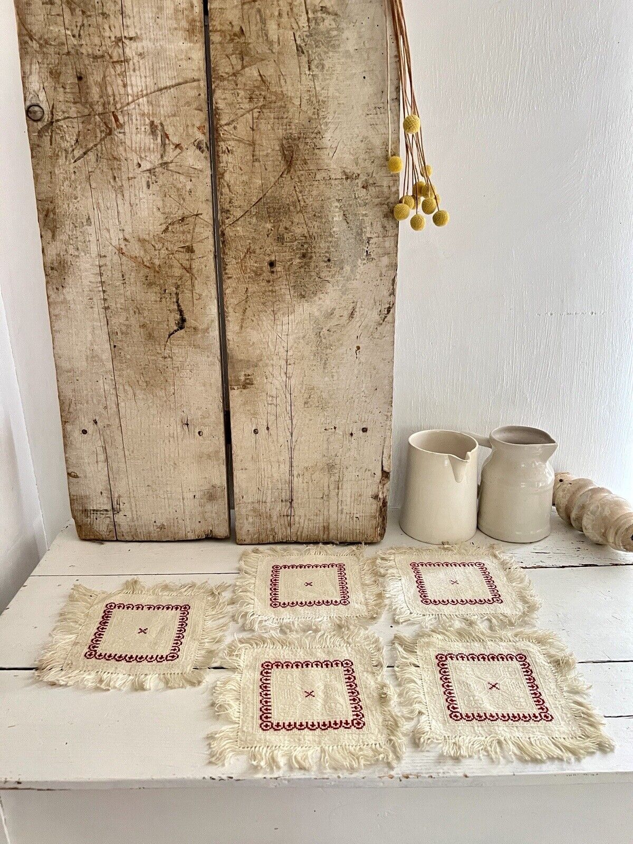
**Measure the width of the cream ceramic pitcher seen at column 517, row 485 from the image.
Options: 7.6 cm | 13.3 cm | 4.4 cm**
7.6 cm

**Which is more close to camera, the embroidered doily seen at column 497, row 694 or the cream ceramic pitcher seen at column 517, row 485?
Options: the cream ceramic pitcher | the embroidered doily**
the embroidered doily

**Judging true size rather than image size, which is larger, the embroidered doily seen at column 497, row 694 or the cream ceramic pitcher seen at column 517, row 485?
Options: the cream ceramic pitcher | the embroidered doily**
the embroidered doily

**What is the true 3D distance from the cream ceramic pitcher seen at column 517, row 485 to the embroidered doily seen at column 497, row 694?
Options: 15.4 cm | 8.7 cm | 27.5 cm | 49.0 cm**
27.5 cm

